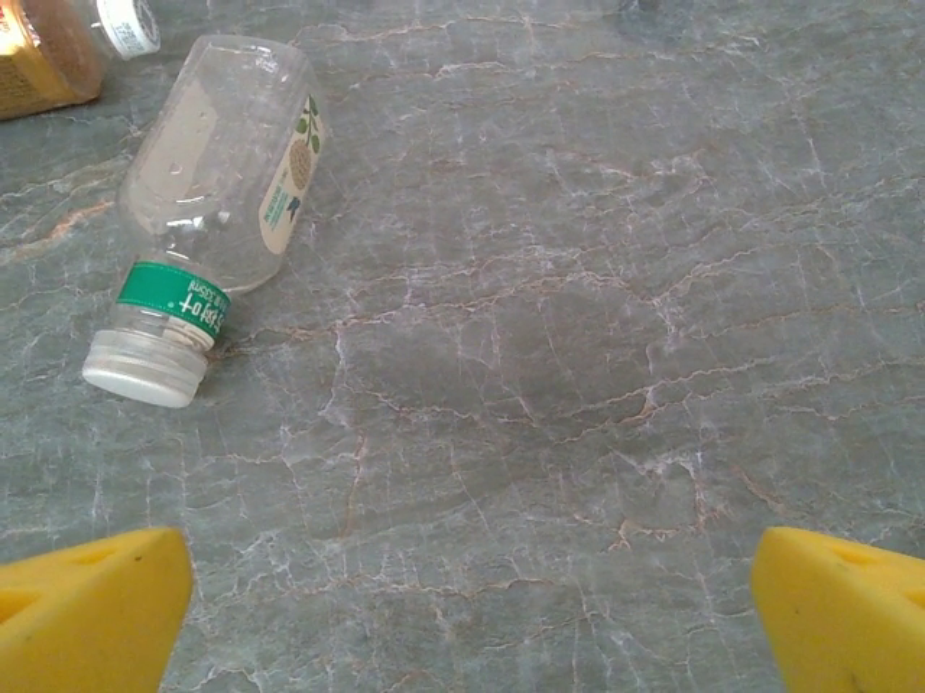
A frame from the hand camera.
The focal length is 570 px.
Operator: If a grasp were aimed at the exact centre of this view, on which side of the gripper would the white cap at (139,367) be, left or right?
Robot: Left.
Operator: To separate the white cap at (139,367) from the gripper, is it good advice to move the white cap at (139,367) toward the camera image's left?
Robot: Yes.
